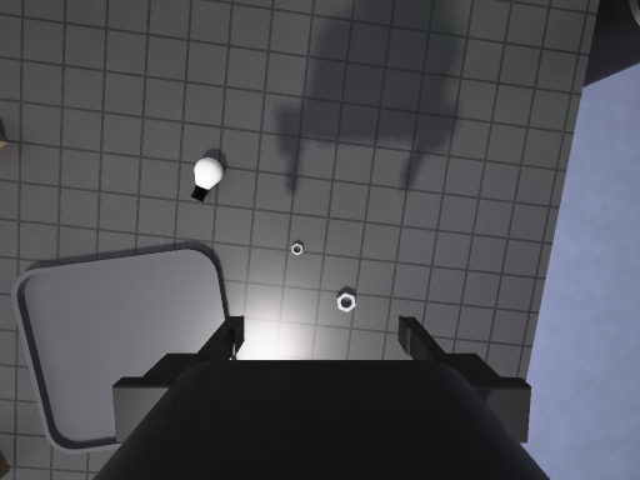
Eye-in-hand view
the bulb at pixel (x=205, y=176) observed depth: 26.0 centimetres
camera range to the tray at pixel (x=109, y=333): 29.0 centimetres
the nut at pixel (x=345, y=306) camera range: 29.3 centimetres
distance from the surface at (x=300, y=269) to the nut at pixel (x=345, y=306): 5.5 centimetres
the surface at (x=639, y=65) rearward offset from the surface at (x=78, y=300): 85.9 centimetres
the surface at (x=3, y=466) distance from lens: 29.9 centimetres
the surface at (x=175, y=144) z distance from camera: 27.7 centimetres
